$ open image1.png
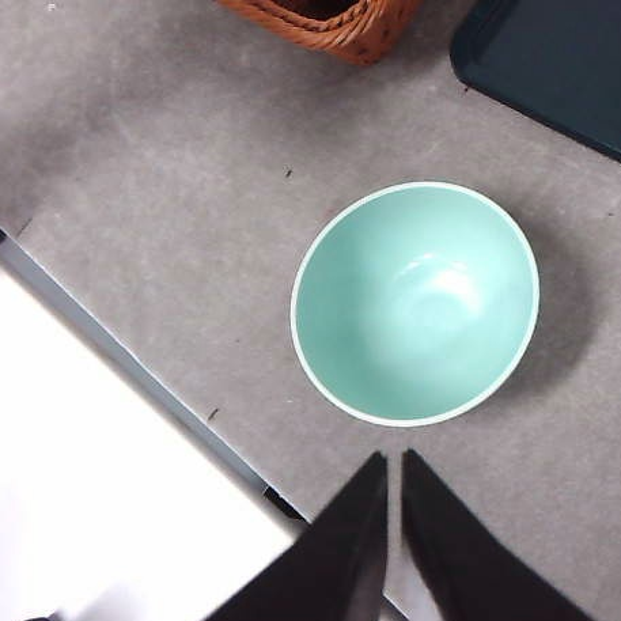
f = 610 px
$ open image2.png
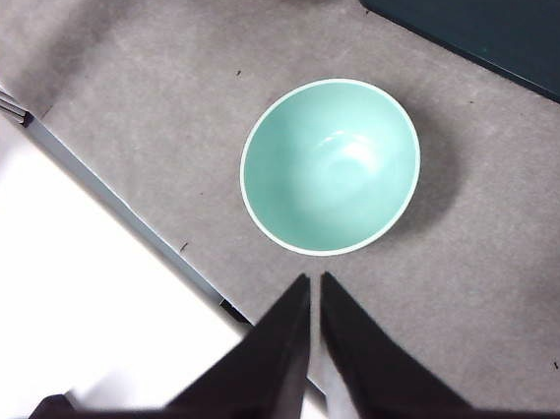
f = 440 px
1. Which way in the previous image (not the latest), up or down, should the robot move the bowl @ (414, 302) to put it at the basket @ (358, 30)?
Up.
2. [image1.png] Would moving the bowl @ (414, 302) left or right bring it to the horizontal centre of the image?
Left.
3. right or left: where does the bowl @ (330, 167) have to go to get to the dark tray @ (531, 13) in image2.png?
Right.
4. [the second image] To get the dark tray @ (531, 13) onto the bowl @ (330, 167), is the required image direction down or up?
Down.
